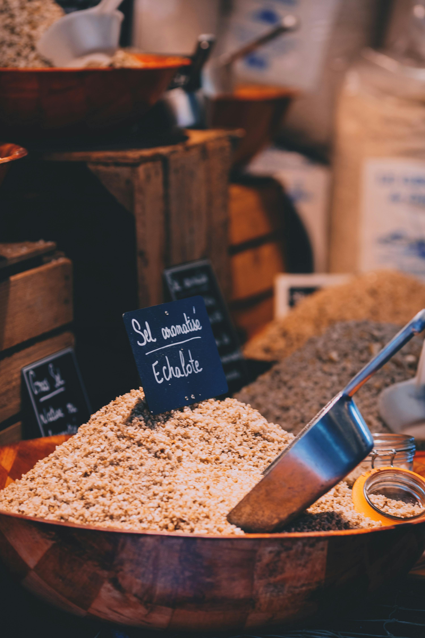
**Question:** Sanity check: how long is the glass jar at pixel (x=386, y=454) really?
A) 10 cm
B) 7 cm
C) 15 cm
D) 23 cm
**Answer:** A) 10 cm

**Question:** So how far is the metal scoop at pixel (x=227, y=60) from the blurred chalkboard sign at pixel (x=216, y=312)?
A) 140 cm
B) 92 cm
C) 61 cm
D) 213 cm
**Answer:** C) 61 cm

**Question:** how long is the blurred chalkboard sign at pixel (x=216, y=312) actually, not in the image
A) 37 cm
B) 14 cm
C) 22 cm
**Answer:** C) 22 cm

